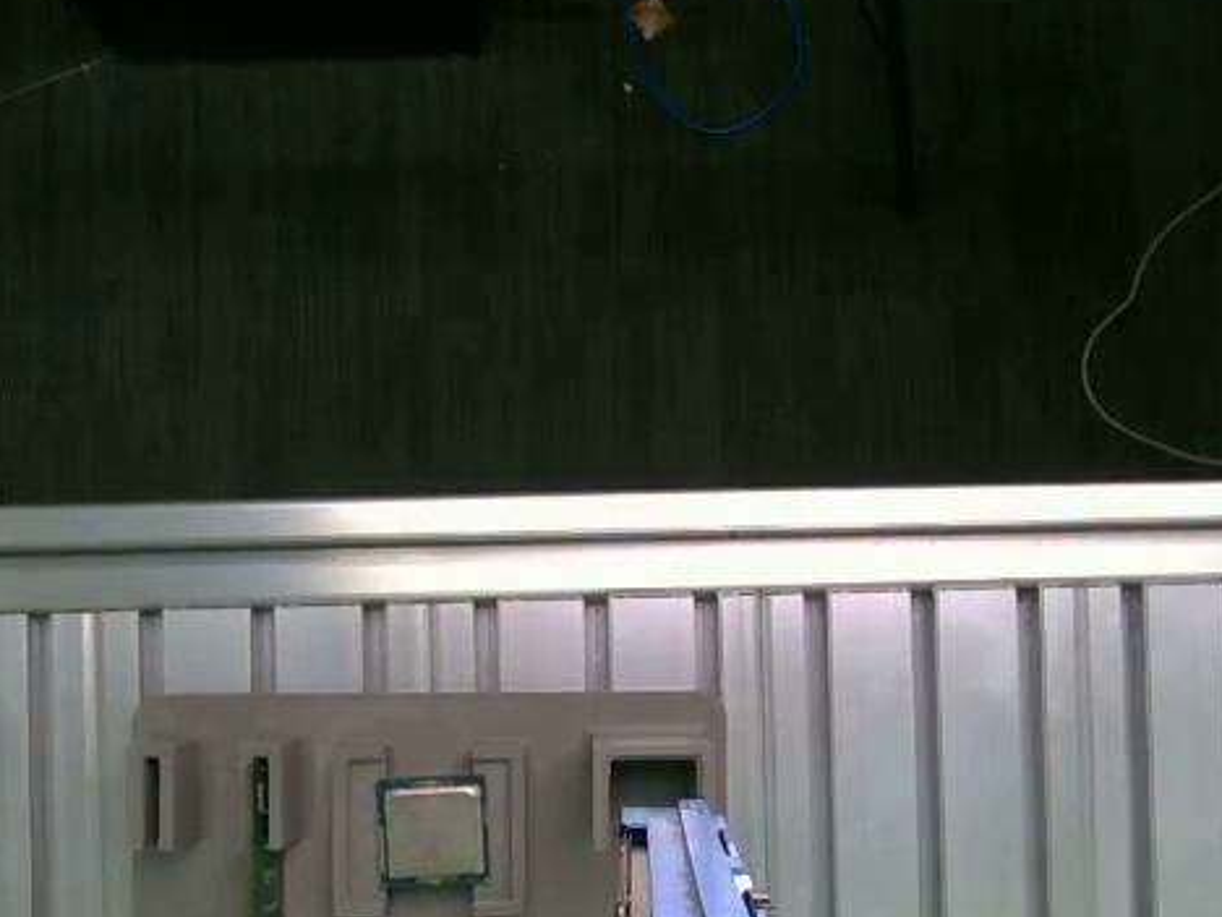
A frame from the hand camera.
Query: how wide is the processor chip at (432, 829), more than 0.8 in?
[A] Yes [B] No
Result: [A] Yes
